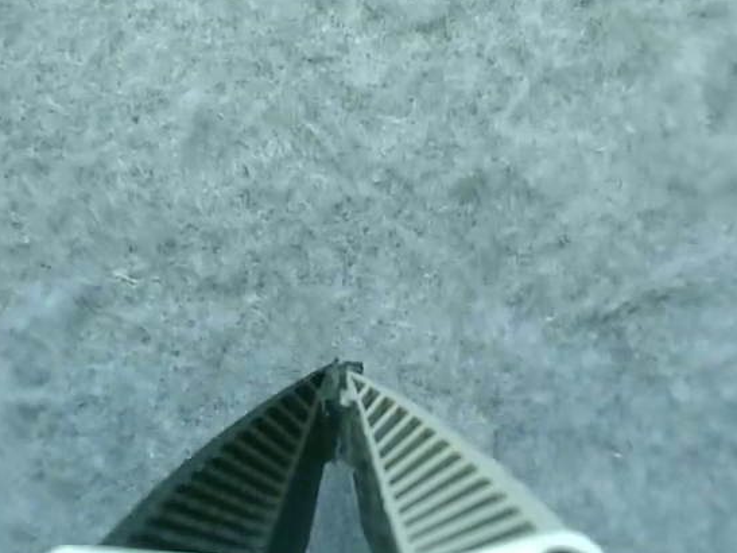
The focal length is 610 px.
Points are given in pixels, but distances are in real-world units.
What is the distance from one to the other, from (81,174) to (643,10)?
0.14m

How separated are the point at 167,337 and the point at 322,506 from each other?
5.2cm

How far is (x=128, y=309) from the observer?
14.2cm

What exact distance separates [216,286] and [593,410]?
0.09 m

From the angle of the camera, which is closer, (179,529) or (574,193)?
(179,529)

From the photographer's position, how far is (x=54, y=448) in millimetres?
139

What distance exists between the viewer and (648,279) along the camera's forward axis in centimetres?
13.3

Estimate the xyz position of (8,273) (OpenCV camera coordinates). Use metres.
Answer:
(-0.085, -0.001, 0.146)

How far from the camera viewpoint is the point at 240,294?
0.14 meters

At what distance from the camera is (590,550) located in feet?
0.24

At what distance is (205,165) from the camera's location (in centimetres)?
14.5

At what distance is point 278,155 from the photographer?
144 millimetres

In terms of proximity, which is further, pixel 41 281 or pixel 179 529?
pixel 41 281

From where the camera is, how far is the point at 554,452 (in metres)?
0.13

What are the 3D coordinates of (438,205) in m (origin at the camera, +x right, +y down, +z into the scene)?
(0.016, -0.016, 0.139)

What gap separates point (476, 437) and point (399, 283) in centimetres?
3.8

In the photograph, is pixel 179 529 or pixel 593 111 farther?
pixel 593 111

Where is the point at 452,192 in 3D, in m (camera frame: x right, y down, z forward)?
(0.019, -0.019, 0.139)

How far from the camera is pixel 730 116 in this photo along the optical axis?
0.14 metres

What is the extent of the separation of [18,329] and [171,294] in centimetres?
3.7
